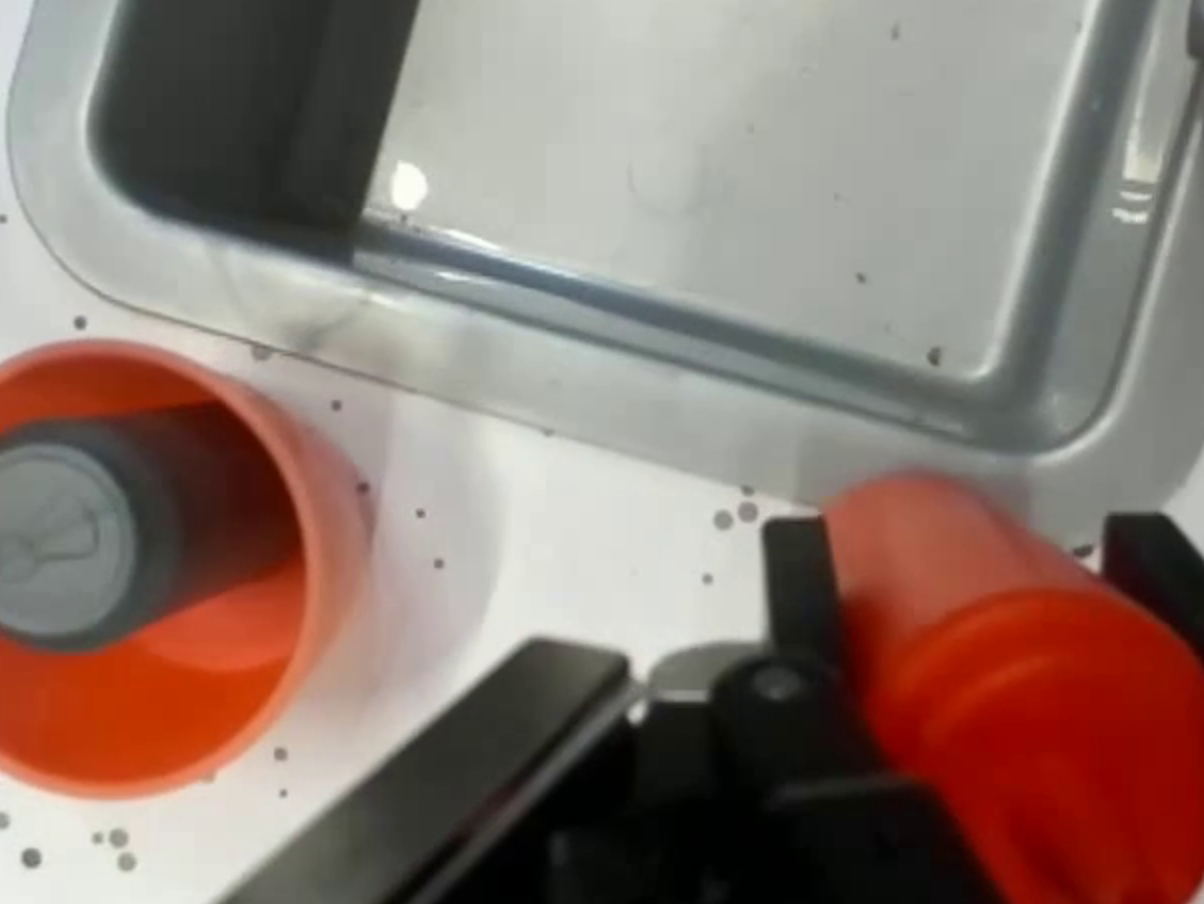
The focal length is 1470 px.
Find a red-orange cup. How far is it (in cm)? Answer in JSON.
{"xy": [121, 721], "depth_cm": 19.7}
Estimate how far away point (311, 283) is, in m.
0.220
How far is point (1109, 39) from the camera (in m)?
0.271
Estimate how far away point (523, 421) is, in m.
0.219
